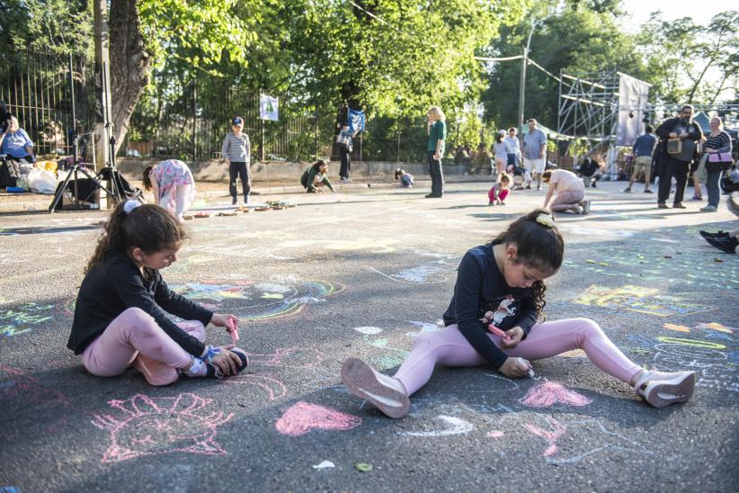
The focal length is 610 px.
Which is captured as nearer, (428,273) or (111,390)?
(111,390)

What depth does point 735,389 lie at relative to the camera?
2955 mm

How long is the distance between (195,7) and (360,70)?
10.4 meters

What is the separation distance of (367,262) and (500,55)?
4522cm

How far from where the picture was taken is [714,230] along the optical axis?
30.9 feet

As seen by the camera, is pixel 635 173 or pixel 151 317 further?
pixel 635 173

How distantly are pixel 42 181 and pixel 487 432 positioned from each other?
11564 mm

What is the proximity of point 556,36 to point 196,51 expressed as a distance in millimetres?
30240

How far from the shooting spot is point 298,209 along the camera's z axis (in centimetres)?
1123

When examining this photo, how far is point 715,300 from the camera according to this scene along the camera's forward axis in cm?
484

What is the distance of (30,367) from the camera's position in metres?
3.03

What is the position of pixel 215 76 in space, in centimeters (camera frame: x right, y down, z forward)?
(-467, -516, 1847)

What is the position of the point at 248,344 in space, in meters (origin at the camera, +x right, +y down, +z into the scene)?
(-0.69, 0.56, 3.49)

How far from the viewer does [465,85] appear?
29.9 metres

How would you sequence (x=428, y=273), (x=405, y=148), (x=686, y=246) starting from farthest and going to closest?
(x=405, y=148) → (x=686, y=246) → (x=428, y=273)

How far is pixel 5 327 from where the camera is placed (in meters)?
3.70

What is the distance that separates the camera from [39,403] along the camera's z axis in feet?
8.57

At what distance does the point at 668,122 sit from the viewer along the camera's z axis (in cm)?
1200

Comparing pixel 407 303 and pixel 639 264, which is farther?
pixel 639 264

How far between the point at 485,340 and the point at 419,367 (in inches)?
14.5

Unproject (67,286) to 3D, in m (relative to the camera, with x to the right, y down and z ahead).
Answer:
(-2.37, 0.31, 4.80)

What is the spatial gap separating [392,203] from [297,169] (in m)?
8.52

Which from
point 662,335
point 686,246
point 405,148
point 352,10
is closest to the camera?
point 662,335
